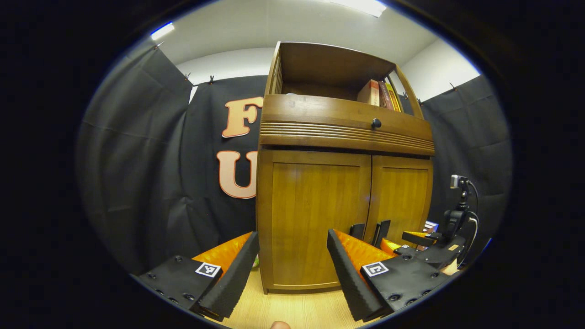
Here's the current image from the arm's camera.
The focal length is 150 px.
### What's the as-the-crow-flies distance from the surface at (344, 263) to the surface at (368, 138)? Say it as you would aloud.
thirteen inches

### What's the camera's distance to the surface at (368, 138)? Say it as you would aloud.
thirteen inches

### For this image, is the camera closer to the surface at (332, 238) or not, when compared with the surface at (375, 186)? Reply YES or NO.
YES

### Which is closer: the surface at (344, 263), the surface at (240, 97)?
the surface at (344, 263)

### Which one is less deep in the scene, the surface at (242, 122) or the surface at (409, 182)?
the surface at (409, 182)

